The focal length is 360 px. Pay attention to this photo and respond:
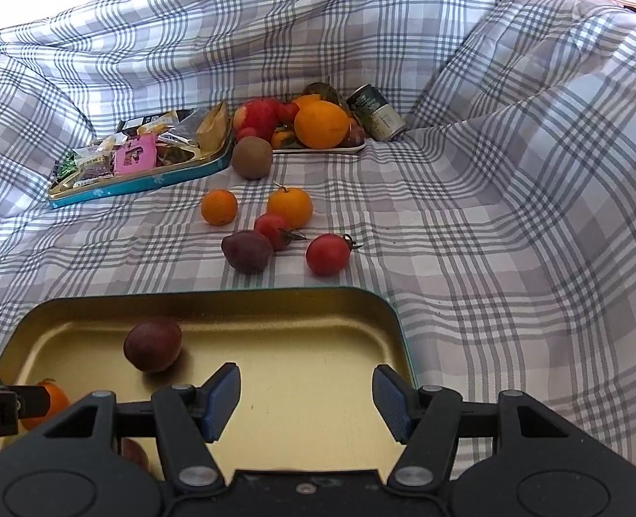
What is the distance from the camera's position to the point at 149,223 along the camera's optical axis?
400 millimetres

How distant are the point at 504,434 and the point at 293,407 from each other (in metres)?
0.18

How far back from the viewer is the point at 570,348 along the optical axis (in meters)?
0.25

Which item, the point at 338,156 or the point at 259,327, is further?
the point at 338,156

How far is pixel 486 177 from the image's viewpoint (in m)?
0.38

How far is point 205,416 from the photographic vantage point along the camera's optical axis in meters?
0.09

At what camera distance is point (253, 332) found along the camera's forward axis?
270mm

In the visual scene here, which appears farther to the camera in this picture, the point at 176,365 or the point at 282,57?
the point at 282,57

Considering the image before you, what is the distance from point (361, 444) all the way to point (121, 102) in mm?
686

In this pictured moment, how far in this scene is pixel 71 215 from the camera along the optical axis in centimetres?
44.3

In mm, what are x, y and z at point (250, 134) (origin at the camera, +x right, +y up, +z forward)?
(-92, 170, 481)

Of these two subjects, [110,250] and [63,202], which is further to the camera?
[63,202]

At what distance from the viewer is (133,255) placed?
358 mm

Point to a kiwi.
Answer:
(252, 157)

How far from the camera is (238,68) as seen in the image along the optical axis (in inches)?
22.53

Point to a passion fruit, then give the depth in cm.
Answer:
[248, 252], 31.0 cm

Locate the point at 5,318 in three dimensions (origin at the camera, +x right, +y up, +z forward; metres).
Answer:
(-0.342, -0.059, 0.292)

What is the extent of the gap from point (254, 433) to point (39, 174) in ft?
1.84

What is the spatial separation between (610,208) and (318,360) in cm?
25.5
